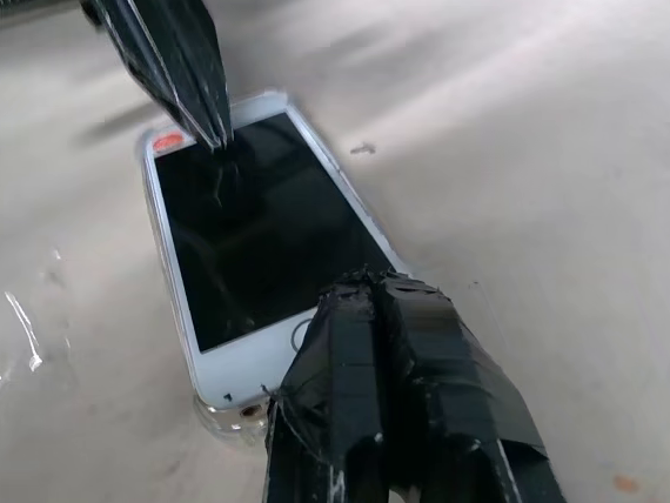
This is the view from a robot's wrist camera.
(1) What's the distance from my viewpoint to the surface at [454, 58]? Measure in metres. Roughly is fine. Reply in plain English.
Solution: Close to 0.17m.
(2) the camera and the surface at [374, 8] more than 0.5m apart?
Solution: No.
(3) Compute the norm of the vector from the surface at [17, 375] to the surface at [638, 416]. Measure in metres. Roughly is fine. Reply in plain English.
Solution: The distance is about 0.14m.
(4) the depth at the surface at [142, 127]? Measure in metres. Roughly is fine. Reply in plain English.
Solution: The depth is 0.17m.
(5) Determine whether the surface at [139, 398] or the surface at [347, 356] is closer to the camera. Reply in plain English.
Solution: The surface at [347, 356] is nearer.
(6) i need the depth for the surface at [638, 416]
Measure in metres. Roughly is fine. Reply in plain English.
Solution: Close to 0.09m.
(7) What's the camera depth reading for the surface at [17, 375]? Measure in metres. Roughly is fine. Reply in plain English.
Solution: I'd say 0.11m.
(8) Tell me the distance between the surface at [142, 127] and the surface at [374, 8]. Measure in metres. Roughly is fine. Reply in plain English.
Solution: Estimated: 0.11m.
